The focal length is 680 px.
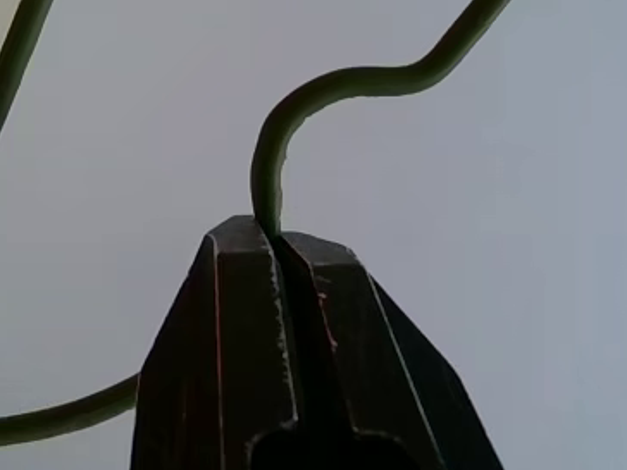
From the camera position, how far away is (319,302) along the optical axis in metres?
0.072

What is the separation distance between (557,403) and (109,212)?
459mm

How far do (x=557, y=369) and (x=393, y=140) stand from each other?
266mm

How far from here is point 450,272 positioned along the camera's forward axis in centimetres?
64.8

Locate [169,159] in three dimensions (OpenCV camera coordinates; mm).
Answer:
(-139, -74, 646)

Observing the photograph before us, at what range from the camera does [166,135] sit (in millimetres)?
643

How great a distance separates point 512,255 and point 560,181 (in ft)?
0.269

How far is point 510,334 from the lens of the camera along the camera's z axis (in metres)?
0.664

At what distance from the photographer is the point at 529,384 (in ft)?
2.202

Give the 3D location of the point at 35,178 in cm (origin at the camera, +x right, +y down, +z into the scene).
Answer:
(-26.2, -5.4, 61.3)

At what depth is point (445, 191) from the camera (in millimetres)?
640

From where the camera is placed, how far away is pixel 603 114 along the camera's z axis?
0.664m

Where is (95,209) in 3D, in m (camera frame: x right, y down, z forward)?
(-0.208, -0.025, 0.630)

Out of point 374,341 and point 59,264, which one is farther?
point 59,264

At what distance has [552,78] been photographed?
2.137 feet

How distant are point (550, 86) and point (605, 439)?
33.8 centimetres

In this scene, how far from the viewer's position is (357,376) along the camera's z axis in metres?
0.065

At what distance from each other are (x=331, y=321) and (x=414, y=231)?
574mm

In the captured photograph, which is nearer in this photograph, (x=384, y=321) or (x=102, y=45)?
(x=384, y=321)

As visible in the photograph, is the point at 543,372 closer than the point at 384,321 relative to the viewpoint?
No

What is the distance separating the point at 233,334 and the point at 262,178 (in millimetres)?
43
